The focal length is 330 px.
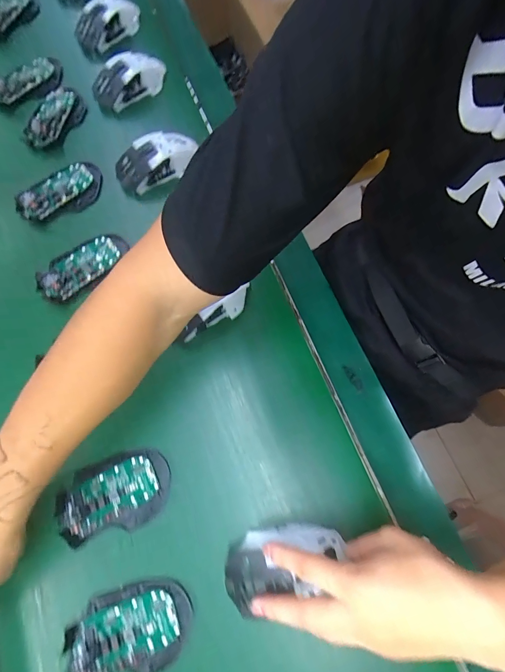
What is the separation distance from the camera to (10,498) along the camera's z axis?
0.251 m

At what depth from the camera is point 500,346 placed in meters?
0.306

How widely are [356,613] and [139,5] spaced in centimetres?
81.3

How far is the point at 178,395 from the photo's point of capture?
0.375 m

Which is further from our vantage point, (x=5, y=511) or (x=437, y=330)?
(x=437, y=330)

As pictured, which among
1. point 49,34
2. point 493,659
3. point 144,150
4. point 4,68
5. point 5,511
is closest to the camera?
point 493,659

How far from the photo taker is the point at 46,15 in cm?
52.3

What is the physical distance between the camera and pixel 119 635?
0.305 metres

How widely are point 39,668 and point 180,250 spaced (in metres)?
0.414

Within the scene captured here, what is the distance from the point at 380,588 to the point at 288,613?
8.0 centimetres

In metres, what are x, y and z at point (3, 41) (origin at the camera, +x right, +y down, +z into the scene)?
(-0.423, -0.500, 0.559)

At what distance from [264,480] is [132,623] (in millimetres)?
176

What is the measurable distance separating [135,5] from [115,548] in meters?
0.750

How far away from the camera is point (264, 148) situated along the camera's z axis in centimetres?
20.0

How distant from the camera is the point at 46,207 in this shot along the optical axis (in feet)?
1.410

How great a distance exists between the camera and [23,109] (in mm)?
505

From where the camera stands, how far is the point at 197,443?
0.365 metres

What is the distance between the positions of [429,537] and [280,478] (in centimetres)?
15.4

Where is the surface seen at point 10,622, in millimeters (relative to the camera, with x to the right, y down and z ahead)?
(-239, 282, 324)

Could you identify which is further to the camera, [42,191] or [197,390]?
[42,191]

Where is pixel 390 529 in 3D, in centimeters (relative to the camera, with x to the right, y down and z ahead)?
(11.3, 15.9, 27.0)

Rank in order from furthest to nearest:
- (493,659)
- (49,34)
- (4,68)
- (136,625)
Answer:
(4,68) > (49,34) > (136,625) > (493,659)

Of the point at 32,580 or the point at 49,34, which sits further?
the point at 49,34
